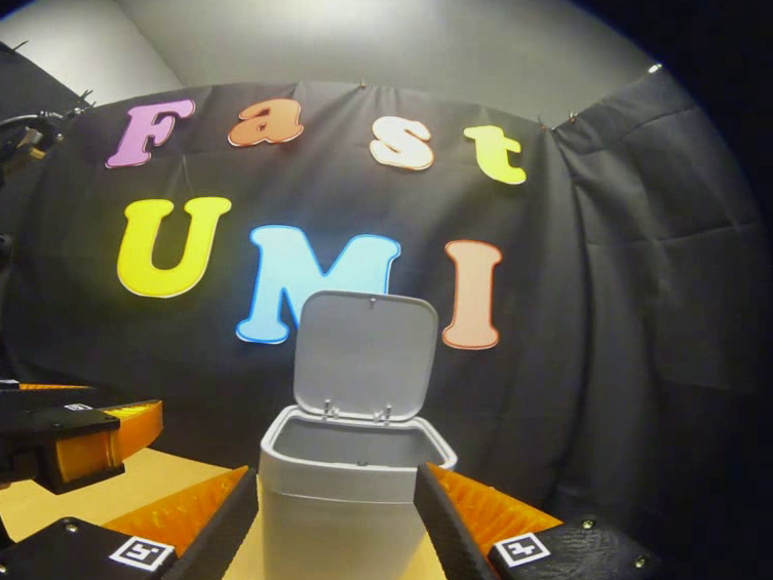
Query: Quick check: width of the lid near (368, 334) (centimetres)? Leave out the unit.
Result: 19.1
